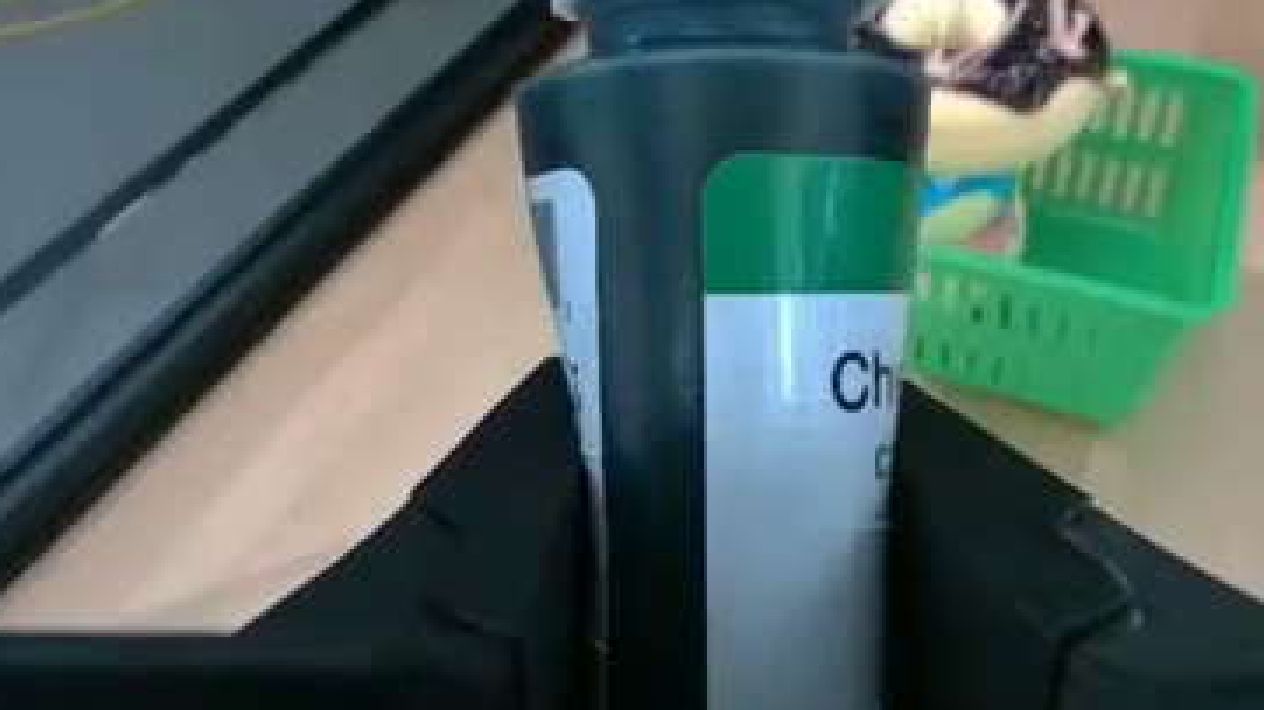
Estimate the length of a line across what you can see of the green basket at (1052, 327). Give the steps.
Actual span ≈ 11.4 cm
Opposite edges: (973, 386), (1260, 99)
Apparent span = √((1260 − 973)² + (386 − 99)²) = 406 px
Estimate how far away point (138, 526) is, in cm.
30.5
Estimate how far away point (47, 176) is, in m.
2.035
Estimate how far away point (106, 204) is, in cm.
194.7
